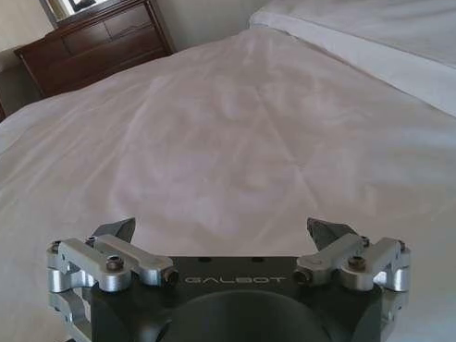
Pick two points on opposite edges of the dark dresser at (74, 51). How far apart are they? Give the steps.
Real span: about 115.8 cm
Edges: (26, 70), (159, 20)
Span in the image = sqrt((159 - 26)^2 + (70 - 20)^2) = 142 px
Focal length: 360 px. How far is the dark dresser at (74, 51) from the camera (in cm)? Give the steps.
Distance from the camera = focal length * real span / span in the image = 360 * 115.8 / 142 = 293.6 cm
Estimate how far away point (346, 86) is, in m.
0.526
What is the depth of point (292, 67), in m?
0.687
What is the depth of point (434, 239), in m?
0.258
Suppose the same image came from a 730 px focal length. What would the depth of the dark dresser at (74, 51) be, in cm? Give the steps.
Distance from the camera = focal length * real span / span in the image = 730 * 115.8 / 142 = 595.3 cm
